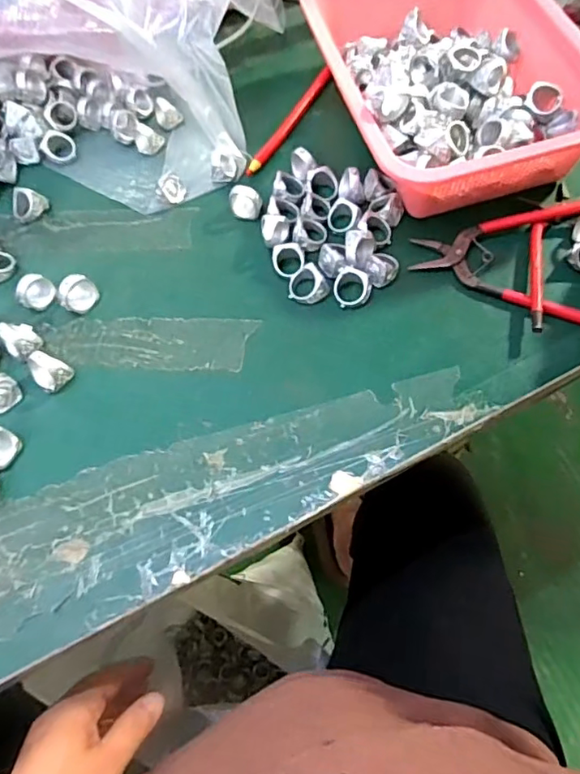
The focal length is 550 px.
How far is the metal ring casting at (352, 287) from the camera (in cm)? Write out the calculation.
Edges: (351, 266), (351, 309)
Physical span ≈ 3.2 cm
Span in pixels = 309 − 266 = 43 px
Depth = focal length × physical span ÷ span in pixels = 550 × 3.2 ÷ 43 = 40.9 cm
